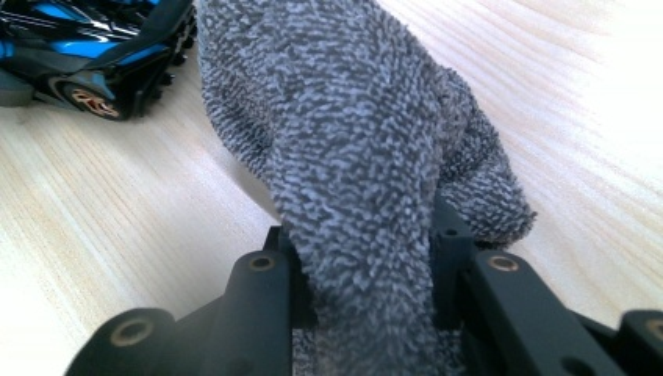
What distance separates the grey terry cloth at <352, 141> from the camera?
2.8 inches
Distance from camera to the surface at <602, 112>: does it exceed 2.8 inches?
yep
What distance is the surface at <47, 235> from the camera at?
4.9 inches
